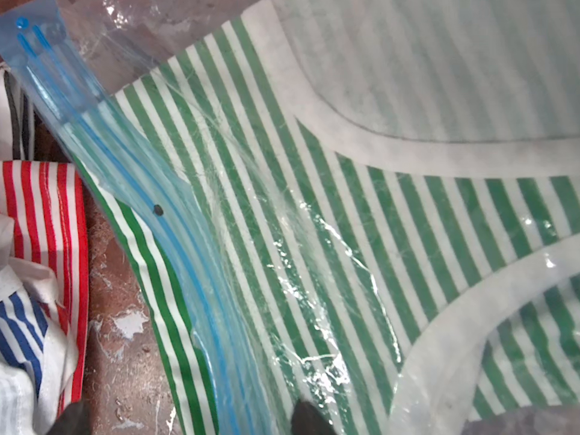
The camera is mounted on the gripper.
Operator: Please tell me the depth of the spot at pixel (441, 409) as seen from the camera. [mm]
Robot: 199 mm.
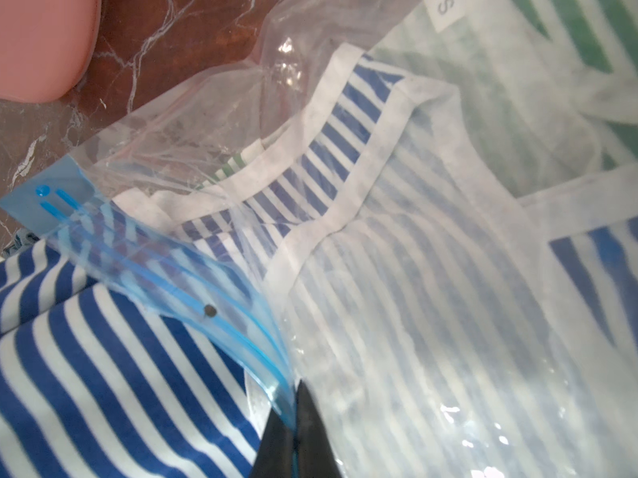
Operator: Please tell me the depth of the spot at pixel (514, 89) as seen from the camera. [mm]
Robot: 108 mm.
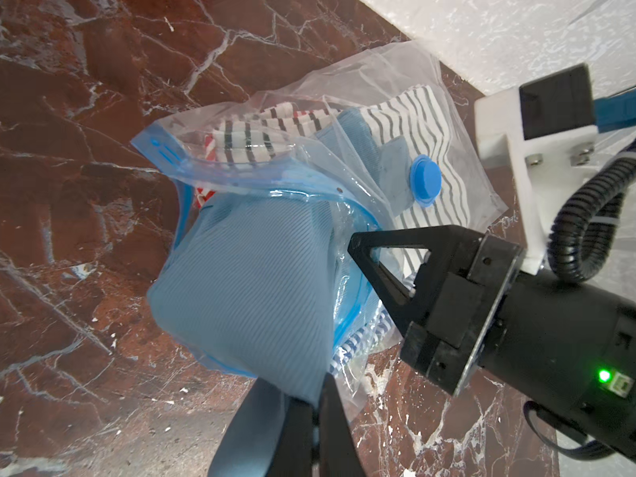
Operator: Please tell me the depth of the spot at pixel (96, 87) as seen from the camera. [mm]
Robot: 199 mm.
